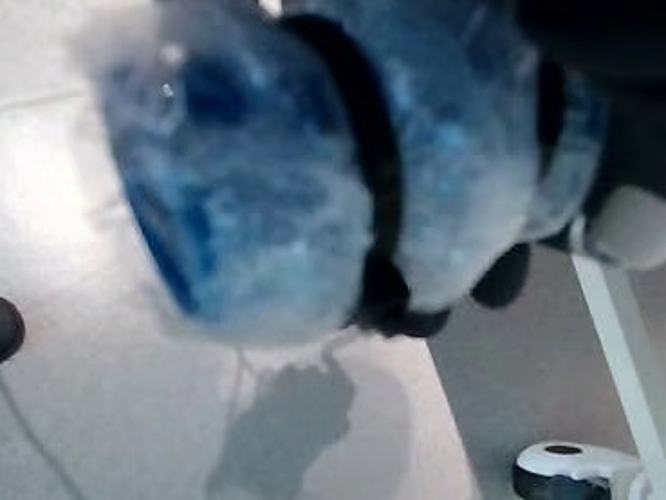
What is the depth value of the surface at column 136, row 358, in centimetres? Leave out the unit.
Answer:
53.6
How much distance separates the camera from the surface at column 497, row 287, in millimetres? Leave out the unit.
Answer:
148
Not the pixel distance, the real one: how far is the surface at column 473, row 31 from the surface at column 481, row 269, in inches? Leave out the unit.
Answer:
1.9
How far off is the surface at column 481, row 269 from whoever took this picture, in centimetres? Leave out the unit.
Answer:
12.9
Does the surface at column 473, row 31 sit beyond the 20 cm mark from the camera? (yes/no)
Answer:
No.
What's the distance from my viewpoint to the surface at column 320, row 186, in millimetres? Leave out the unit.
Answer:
114
